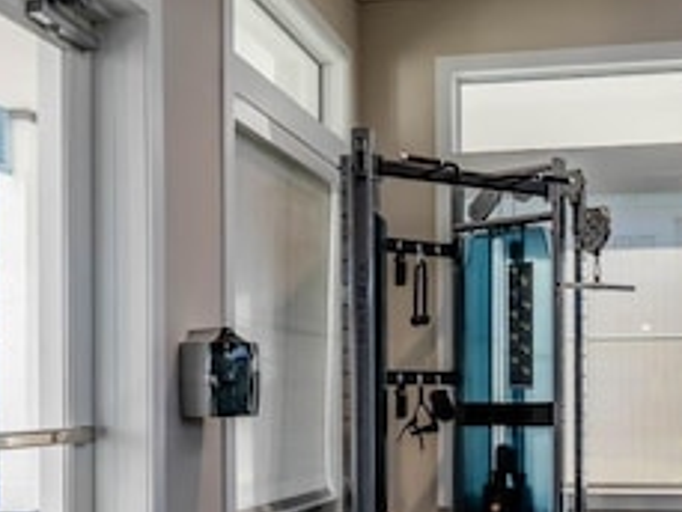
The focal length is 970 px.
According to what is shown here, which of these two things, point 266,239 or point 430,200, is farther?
point 430,200

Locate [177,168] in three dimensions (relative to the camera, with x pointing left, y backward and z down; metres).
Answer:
(0.55, -3.60, -0.29)

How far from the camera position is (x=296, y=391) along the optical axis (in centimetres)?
480

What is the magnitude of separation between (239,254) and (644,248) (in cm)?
236

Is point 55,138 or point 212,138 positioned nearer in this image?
point 55,138

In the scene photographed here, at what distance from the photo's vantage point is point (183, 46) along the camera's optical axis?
3.72 meters

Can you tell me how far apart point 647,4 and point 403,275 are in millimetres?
2047

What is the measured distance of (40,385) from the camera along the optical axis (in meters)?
3.13

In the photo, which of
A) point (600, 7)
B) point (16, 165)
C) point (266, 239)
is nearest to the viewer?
point (16, 165)

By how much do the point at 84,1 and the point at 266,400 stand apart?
188 cm

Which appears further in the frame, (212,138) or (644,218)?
(644,218)

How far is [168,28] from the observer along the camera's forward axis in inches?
142

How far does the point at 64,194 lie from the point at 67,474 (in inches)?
34.8

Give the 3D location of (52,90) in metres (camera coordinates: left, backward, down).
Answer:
(0.87, -3.29, -0.49)

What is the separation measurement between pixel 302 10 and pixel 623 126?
6.22ft

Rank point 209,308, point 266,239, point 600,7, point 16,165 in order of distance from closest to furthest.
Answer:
point 16,165
point 209,308
point 266,239
point 600,7

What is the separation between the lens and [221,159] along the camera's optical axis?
13.0ft

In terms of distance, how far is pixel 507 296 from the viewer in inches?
197

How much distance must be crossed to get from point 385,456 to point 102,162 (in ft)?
8.00

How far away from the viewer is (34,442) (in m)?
3.00

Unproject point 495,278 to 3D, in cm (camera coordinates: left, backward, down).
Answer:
(-82, -506, 12)

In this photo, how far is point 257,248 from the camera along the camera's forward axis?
4435mm

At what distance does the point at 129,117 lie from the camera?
3.40m
